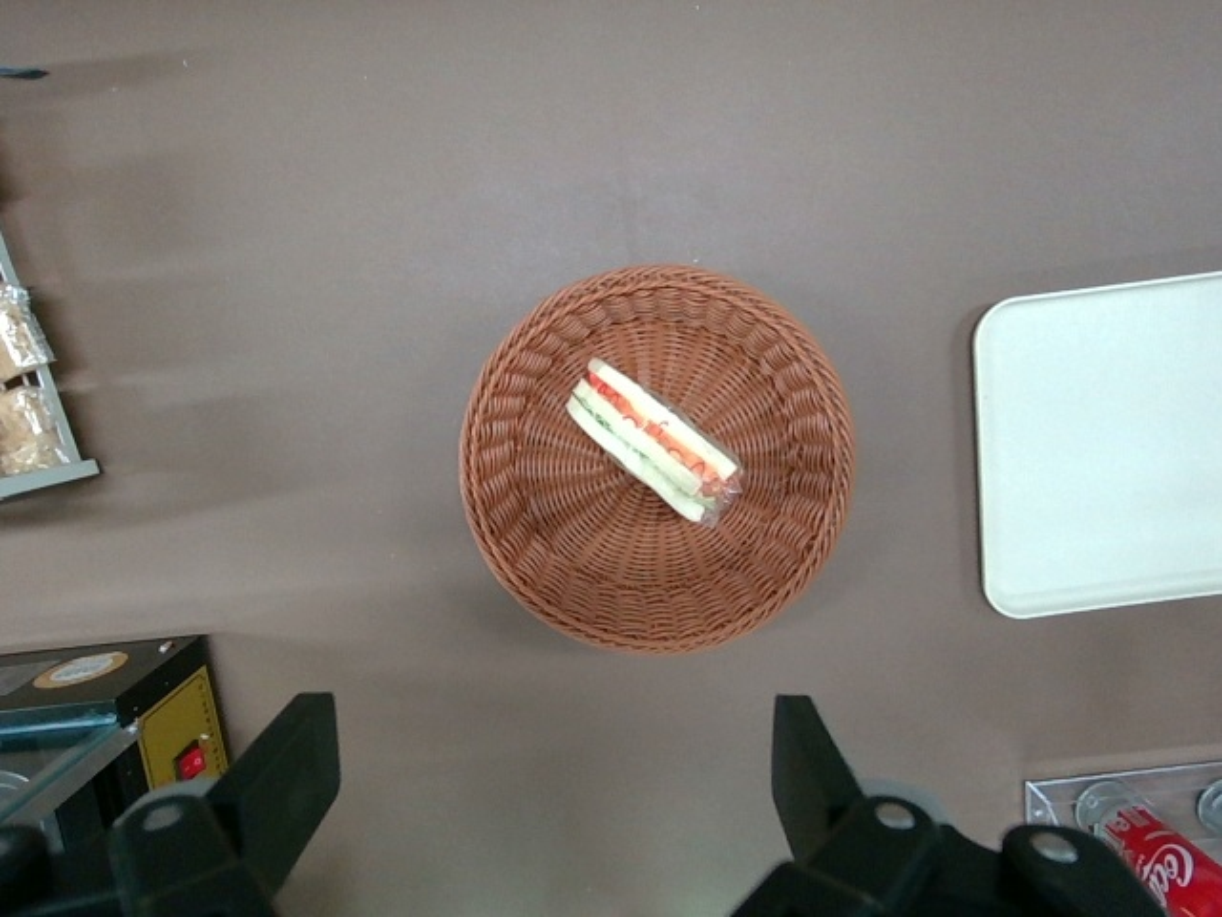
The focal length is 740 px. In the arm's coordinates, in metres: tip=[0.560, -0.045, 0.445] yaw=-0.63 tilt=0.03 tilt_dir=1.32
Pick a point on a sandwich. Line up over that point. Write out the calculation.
Sandwich: at (653, 442)
Spot straight below the gripper: (602, 458)
Offset right in the picture ≈ 0.037 m
Offset up in the picture ≈ 0.021 m
Picture right, in the arm's axes = (cos(yaw), sin(yaw)) = (cos(-0.63), sin(-0.63)) = (0.808, -0.589)
Picture up, in the arm's axes = (-sin(yaw), cos(yaw)) = (0.589, 0.808)
Move = offset right × picture right + offset up × picture up = 0.037 × (0.808, -0.589) + 0.021 × (0.589, 0.808) = (0.042, -0.005) m
New position = tip + move = (0.560, -0.045) + (0.042, -0.005) = (0.602, -0.050) m
Distance to move = √(0.042² + (-0.005)²) = 0.042 m
Lined up before moving (within 0.02 m)? 0.042 ≥ 0.02, so no
